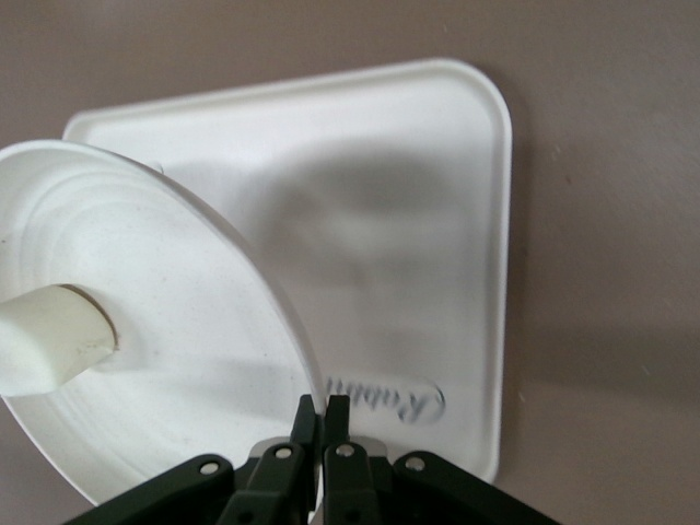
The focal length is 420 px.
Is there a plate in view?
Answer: yes
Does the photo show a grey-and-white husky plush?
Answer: no
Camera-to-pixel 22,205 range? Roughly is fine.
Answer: 7 inches
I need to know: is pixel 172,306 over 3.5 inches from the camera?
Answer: yes
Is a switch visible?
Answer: no
